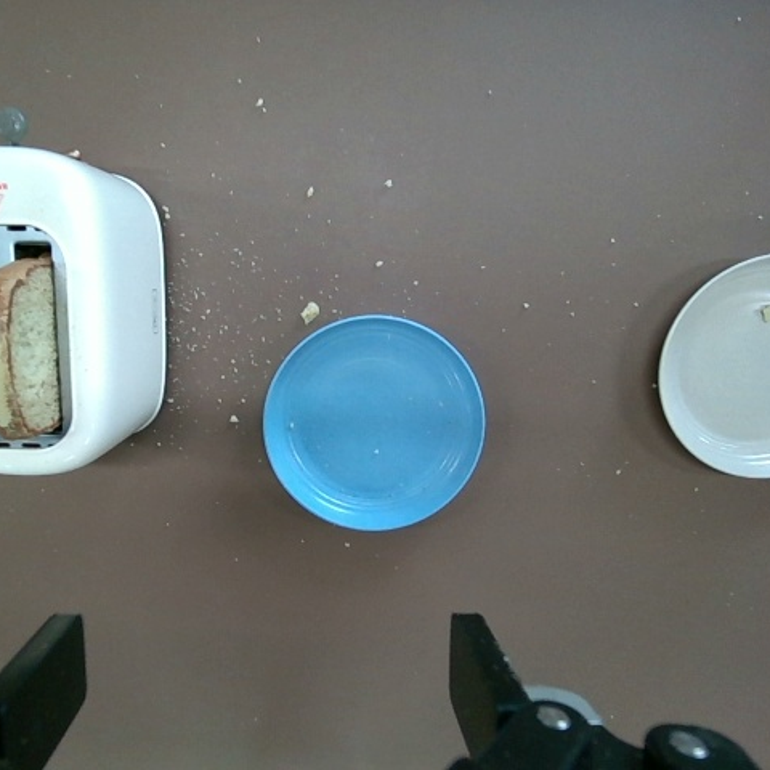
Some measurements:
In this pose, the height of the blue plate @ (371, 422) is 19 mm.
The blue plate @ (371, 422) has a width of 196 mm.
